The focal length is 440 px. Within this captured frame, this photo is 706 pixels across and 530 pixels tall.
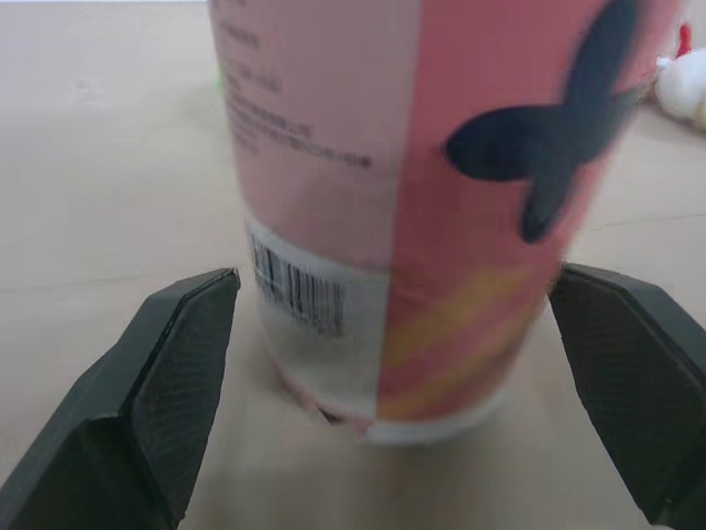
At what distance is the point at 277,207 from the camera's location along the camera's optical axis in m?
0.067

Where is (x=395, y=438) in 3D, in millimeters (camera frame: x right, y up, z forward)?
(9, -37, 93)

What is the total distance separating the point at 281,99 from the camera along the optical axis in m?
0.057

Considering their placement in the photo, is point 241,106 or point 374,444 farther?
point 374,444

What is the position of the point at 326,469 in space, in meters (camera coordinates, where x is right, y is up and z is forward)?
(-0.005, -0.042, 0.089)

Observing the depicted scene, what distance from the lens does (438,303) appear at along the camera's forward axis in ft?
0.219

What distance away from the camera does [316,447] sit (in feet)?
0.303

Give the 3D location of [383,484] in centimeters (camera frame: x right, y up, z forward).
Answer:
(0.6, -4.4, 8.7)

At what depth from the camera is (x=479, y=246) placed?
60mm

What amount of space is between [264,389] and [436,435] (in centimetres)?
4.0

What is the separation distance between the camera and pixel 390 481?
0.287 ft

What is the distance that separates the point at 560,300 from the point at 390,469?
4.9cm

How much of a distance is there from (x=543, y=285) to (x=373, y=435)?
0.048 meters

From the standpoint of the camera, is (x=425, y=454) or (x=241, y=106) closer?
(x=241, y=106)

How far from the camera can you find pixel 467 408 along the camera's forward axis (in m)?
0.090

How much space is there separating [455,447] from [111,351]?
0.069 m

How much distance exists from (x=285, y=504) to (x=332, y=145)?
67mm

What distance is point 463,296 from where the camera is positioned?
66 millimetres

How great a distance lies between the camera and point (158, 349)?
6.4cm

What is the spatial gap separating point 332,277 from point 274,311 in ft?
0.068
